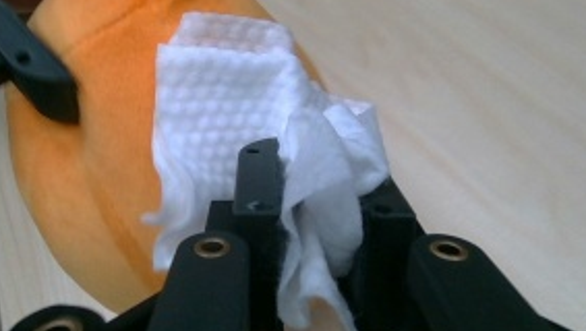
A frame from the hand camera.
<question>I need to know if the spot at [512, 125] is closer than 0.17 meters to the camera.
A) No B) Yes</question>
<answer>A</answer>
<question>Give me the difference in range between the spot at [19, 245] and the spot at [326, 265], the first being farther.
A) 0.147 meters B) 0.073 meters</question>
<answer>A</answer>
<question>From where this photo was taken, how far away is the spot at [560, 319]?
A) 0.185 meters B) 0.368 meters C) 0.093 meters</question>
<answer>A</answer>
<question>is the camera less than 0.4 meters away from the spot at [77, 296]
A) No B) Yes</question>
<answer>B</answer>
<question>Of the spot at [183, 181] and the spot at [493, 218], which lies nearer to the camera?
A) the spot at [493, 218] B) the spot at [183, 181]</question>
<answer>B</answer>
